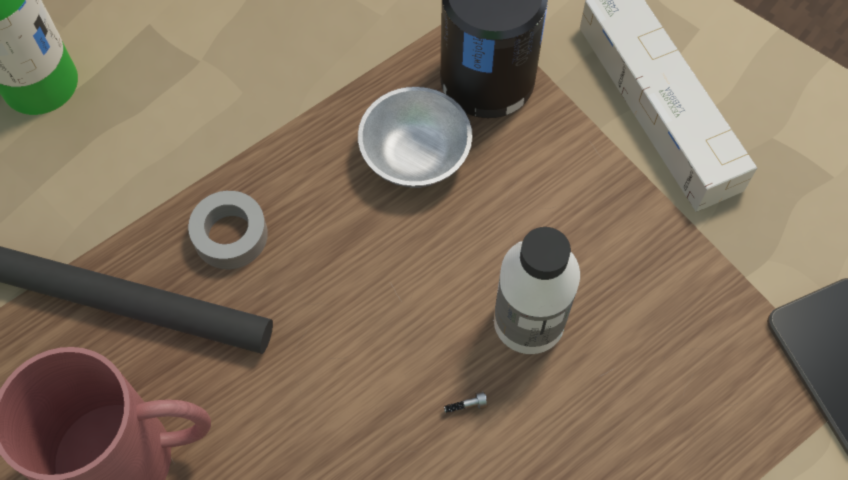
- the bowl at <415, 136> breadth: 80 mm.
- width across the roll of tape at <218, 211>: 54 mm.
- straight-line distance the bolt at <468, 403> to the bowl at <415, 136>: 214 mm.
